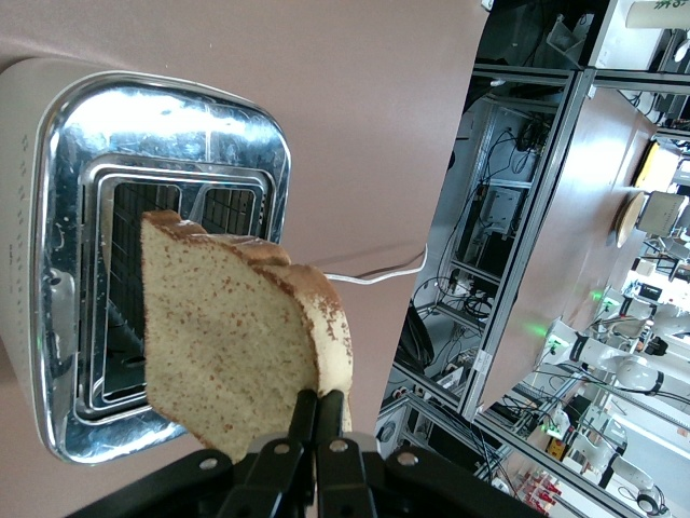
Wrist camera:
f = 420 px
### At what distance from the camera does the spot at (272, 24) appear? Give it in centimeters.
Around 43 centimeters.

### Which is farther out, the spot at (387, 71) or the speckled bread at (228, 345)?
Looks like the spot at (387, 71).

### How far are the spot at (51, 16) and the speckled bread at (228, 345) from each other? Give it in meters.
approx 0.31 meters

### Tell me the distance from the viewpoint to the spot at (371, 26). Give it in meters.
About 0.53 meters.

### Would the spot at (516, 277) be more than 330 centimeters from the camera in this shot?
nope

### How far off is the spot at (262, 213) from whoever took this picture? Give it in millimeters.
Around 290 millimeters.

